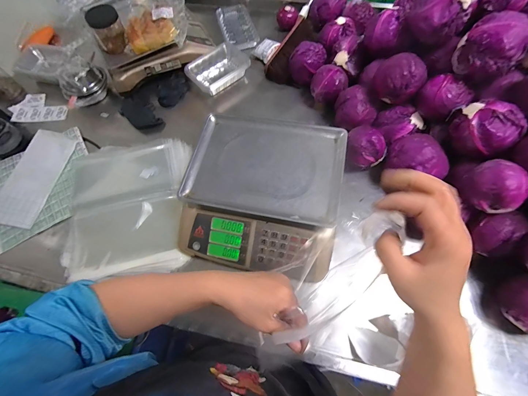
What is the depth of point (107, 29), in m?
0.682
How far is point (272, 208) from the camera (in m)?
0.532
